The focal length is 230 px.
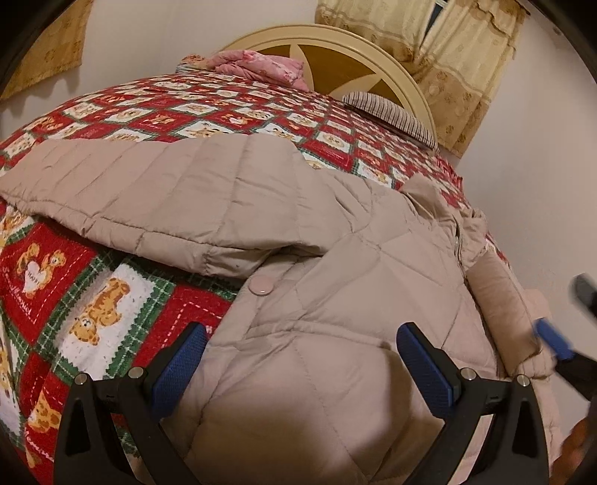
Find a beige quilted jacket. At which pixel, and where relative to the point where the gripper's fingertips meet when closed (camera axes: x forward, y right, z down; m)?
(335, 283), offset (-0.008, 0.019, -0.020)

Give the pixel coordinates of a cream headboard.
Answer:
(373, 63)

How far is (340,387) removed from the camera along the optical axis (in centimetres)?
8.4

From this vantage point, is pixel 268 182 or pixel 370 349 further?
pixel 268 182

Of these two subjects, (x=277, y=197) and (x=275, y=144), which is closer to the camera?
(x=277, y=197)

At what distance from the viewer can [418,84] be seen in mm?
1111

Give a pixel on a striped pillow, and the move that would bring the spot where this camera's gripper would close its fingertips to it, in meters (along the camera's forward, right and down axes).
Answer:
[388,112], offset (0.893, 0.490, -0.836)

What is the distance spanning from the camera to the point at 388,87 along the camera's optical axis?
1.149 m

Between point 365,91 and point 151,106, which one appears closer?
point 151,106

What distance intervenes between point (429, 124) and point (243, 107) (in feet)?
4.773

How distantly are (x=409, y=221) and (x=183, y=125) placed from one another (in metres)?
0.351

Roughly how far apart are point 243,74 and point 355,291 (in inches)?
49.28

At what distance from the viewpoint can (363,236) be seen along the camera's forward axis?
0.174 m

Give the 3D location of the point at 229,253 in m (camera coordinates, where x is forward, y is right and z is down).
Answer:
(0.117, -0.037, -0.002)

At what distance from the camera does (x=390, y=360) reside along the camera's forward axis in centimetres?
9.9

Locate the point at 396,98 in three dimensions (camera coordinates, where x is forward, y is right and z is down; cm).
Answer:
(119.0, 65.4, -107.8)

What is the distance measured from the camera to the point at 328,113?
736 millimetres

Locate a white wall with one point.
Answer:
(541, 187)

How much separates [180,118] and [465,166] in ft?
6.516

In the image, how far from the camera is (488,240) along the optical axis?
46.3cm

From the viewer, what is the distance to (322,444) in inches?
2.56
